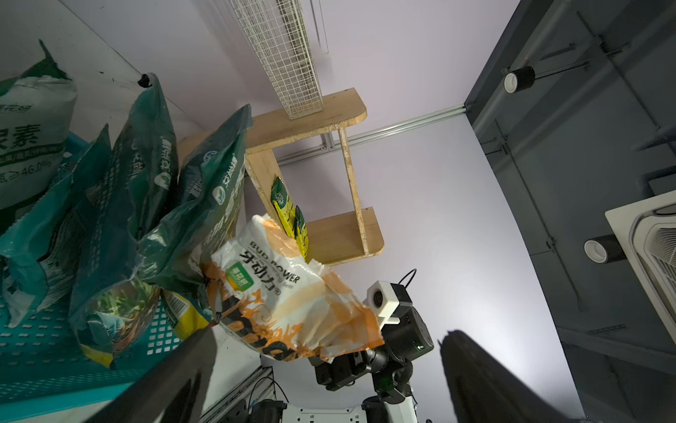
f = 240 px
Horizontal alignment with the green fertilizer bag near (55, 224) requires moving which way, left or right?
Left
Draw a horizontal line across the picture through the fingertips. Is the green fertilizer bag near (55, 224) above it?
Yes
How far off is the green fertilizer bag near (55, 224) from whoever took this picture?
21.3 centimeters
